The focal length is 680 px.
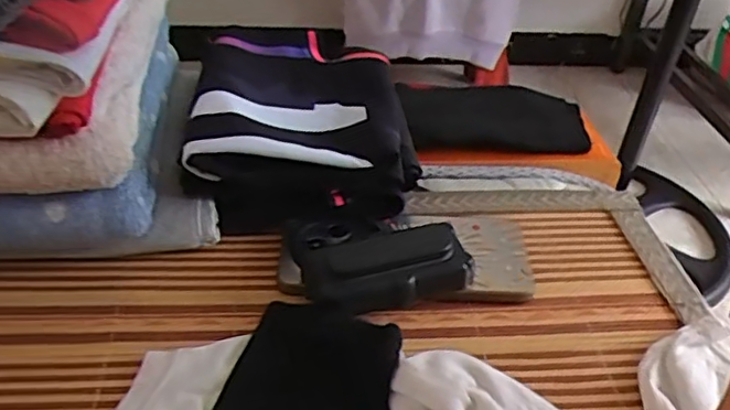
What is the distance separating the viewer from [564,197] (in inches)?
21.56

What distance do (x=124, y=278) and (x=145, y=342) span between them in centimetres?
6.6

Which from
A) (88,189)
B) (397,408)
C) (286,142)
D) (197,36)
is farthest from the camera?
(197,36)

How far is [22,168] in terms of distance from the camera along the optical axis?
41.3cm

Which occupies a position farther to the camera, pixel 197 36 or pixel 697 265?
pixel 197 36

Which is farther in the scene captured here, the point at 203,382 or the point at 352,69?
the point at 352,69

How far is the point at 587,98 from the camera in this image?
181.3 centimetres

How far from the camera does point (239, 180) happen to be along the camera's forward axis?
47.3 cm

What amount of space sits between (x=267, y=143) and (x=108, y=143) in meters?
0.10

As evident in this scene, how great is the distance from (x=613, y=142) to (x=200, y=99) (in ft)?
4.62

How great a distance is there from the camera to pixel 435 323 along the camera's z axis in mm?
444

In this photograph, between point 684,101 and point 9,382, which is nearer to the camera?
point 9,382

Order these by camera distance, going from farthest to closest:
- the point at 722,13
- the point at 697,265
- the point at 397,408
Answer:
the point at 722,13 → the point at 697,265 → the point at 397,408

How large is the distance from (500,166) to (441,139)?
60mm

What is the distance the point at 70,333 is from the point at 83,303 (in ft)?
0.09

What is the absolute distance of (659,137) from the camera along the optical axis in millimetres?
1611

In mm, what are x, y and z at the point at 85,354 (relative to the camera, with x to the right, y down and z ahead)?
(-169, 90, 411)

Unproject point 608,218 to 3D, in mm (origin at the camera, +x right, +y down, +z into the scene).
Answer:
(189, 11, 530)

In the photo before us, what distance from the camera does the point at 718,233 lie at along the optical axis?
1319 mm

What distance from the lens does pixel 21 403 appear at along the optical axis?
0.38m

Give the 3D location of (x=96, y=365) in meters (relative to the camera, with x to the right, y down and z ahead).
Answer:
(-0.160, 0.095, 0.405)

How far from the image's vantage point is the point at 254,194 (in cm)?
48.6

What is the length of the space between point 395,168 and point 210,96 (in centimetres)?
15.2
